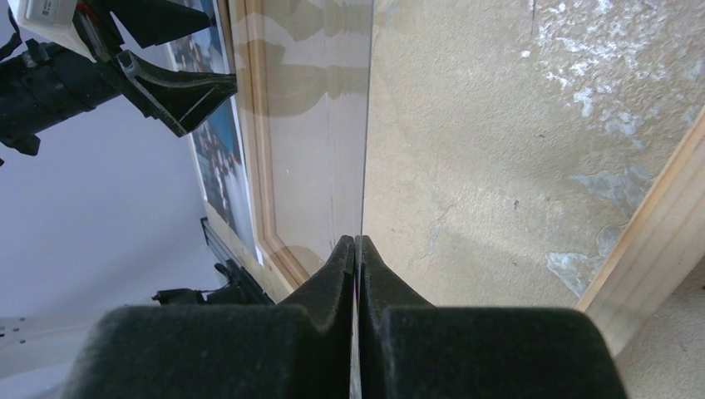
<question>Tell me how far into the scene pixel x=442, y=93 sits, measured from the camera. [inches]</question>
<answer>6.7 in.</answer>
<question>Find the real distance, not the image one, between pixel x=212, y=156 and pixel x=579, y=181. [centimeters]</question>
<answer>54.8 cm.</answer>
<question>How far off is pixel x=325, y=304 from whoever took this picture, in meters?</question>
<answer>0.078 m.</answer>
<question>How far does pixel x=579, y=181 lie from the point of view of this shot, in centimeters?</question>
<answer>13.1 cm.</answer>
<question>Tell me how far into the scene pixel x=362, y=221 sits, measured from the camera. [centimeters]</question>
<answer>26.4 cm.</answer>
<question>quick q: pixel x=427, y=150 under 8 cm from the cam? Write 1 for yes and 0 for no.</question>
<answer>0</answer>
